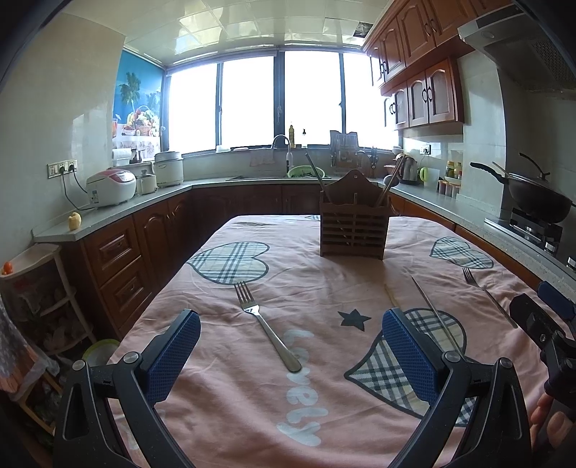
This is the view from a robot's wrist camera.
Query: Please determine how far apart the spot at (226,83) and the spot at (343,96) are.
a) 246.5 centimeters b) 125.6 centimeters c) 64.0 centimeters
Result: b
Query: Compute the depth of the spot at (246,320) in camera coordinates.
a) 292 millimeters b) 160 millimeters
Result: a
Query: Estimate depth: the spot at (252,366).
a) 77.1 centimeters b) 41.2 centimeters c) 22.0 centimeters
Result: c
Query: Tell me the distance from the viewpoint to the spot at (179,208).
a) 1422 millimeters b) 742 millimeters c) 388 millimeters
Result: a
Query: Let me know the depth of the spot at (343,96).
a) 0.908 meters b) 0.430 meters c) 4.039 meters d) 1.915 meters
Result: d
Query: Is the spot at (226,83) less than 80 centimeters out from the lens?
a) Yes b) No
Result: b
